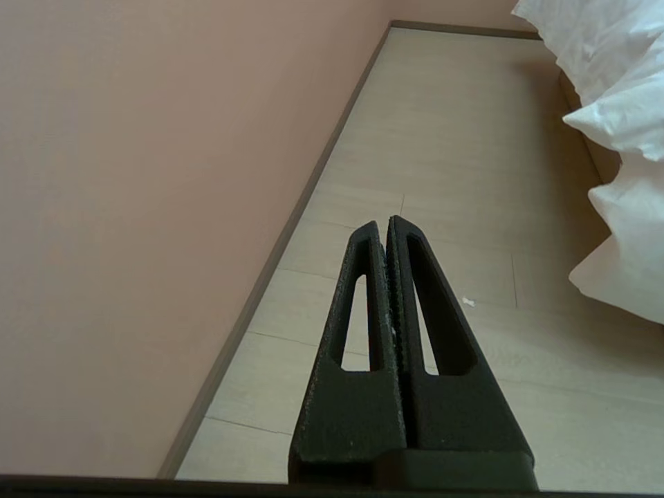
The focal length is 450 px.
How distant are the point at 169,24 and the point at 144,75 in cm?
7.9

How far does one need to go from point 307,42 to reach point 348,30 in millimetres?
495

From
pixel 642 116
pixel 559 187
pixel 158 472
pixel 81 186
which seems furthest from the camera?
pixel 559 187

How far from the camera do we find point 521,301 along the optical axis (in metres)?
0.998

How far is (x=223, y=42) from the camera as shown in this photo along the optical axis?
2.171 ft

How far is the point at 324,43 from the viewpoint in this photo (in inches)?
48.14

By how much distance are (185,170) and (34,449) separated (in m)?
0.360

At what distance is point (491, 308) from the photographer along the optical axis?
0.980 m

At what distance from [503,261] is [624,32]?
52.8 cm

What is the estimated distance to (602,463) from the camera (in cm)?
72.0

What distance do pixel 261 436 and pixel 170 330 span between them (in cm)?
25.9

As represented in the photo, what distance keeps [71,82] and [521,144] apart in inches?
58.34

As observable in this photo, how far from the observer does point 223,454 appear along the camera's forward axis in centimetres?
73.6

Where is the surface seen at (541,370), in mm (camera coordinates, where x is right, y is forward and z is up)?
(408, 858, -236)

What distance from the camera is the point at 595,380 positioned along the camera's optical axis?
83.9 centimetres

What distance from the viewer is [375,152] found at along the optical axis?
4.961 feet

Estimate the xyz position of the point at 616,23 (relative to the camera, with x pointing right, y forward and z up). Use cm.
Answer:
(58.5, 90.6, 46.4)

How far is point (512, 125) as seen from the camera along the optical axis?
5.505ft

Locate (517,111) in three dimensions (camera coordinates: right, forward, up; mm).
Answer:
(737, 1767, 545)

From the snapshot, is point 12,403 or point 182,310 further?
point 182,310

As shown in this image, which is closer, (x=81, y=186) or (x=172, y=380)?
(x=81, y=186)

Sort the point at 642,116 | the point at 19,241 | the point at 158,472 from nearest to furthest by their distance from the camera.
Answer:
the point at 19,241 < the point at 642,116 < the point at 158,472

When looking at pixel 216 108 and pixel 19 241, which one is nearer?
pixel 19 241
